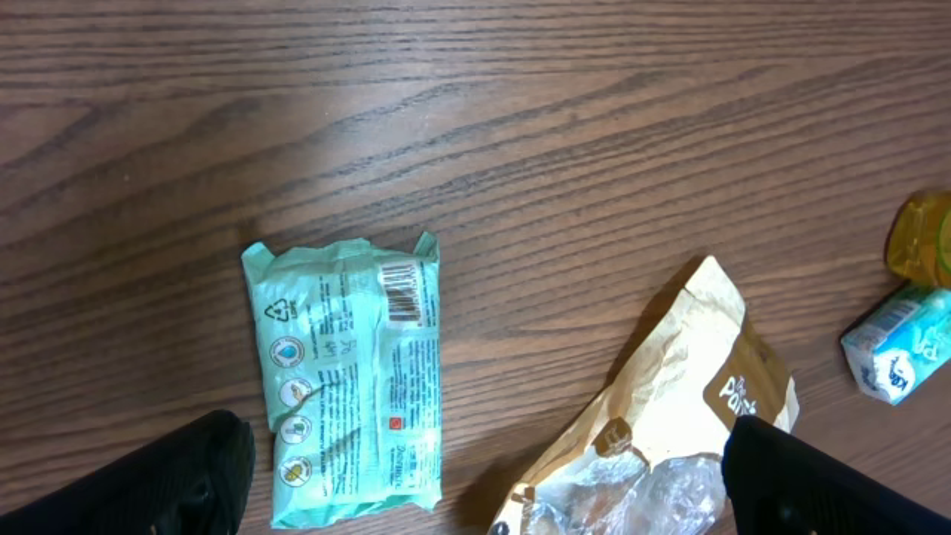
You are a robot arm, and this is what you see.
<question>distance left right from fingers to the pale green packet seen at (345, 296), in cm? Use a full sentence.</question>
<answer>The TCP must translate sideways to align with the pale green packet, by 5.2 cm left.</answer>
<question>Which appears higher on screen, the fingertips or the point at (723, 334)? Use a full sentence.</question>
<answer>In the picture, the point at (723, 334) appears higher than the fingertips.</answer>
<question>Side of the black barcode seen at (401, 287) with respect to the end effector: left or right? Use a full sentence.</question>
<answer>With respect to the fingers, the black barcode seen at (401, 287) is located on the left.</answer>
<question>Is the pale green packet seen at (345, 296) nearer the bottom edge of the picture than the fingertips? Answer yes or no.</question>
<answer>No.</answer>
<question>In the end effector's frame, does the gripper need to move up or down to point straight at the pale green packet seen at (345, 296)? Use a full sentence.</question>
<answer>In the gripper frame, pointing straight at the pale green packet seen at (345, 296) requires the gripper to move down.</answer>
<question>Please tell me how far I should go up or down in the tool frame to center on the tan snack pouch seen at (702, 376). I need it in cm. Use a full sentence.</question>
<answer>For the arm to point straight at the tan snack pouch seen at (702, 376), its up/down shift in the gripper frame is 9.1 cm down.</answer>
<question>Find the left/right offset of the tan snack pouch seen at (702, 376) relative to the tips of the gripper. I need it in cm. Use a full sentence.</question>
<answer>Centering the tool tip on the tan snack pouch seen at (702, 376) calls for a sideways translation of 12.0 cm right.</answer>
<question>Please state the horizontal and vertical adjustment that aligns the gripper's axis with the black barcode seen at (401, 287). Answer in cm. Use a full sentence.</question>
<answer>The alignment correction needed for the black barcode seen at (401, 287) in the gripper's own frame is 3.0 cm left and 2.3 cm down.</answer>
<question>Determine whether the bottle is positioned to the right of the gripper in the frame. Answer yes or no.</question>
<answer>Yes.</answer>
